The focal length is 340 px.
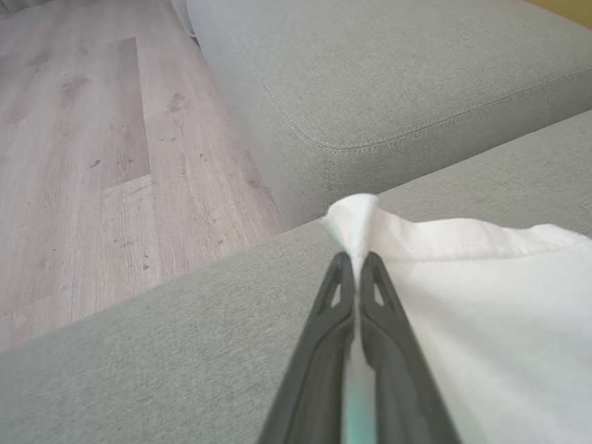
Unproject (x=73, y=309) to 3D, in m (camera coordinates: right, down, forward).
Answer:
(-0.439, 0.176, 0.736)

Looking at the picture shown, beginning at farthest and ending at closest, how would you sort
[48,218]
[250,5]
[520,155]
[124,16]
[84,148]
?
[124,16] → [84,148] → [48,218] → [250,5] → [520,155]

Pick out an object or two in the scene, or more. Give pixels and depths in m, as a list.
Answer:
- wooden floor [49, 144]: 1.200 m

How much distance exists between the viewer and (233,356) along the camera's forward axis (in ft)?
0.647

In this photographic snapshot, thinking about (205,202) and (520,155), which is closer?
(520,155)

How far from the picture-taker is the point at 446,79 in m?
0.409

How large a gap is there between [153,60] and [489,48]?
1477 mm

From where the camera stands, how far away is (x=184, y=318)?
23.1cm

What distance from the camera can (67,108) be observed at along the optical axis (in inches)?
53.67

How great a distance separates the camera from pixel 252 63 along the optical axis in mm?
574

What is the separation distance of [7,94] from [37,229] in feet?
3.317

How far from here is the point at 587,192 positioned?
0.711 ft

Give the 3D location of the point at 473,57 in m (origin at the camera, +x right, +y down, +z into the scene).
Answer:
(0.237, -0.224, 0.426)

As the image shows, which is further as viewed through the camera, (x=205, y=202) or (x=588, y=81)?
(x=205, y=202)

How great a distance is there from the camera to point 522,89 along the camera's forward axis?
0.400 metres

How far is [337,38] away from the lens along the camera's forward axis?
50.9cm

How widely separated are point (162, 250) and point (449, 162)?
63.6 centimetres

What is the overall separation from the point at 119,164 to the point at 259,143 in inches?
26.30
